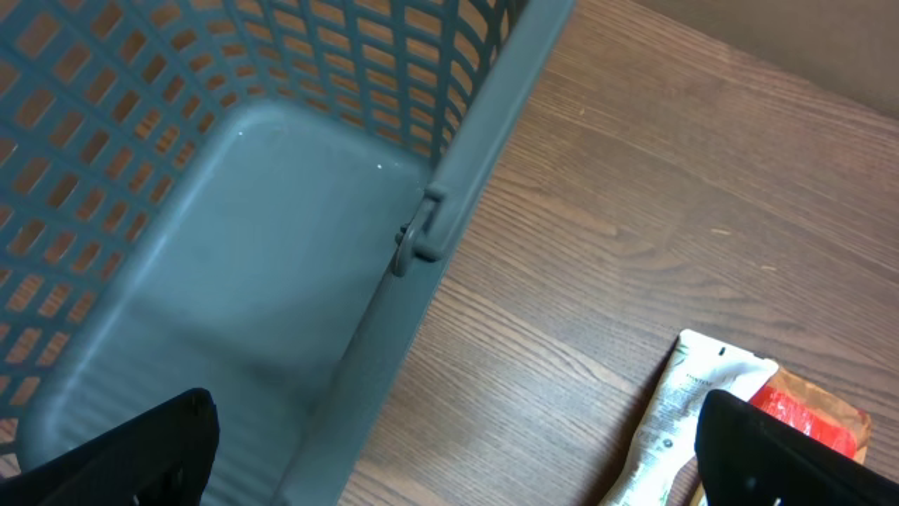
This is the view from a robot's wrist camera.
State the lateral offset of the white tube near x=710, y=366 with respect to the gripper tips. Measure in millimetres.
Right 208 mm

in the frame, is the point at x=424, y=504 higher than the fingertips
No

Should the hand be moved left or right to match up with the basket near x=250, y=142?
Left

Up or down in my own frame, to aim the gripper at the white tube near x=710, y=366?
Down

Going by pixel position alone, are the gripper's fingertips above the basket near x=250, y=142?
No

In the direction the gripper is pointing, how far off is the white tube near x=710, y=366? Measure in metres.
0.218 m

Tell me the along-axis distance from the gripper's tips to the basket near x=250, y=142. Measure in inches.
13.9 in

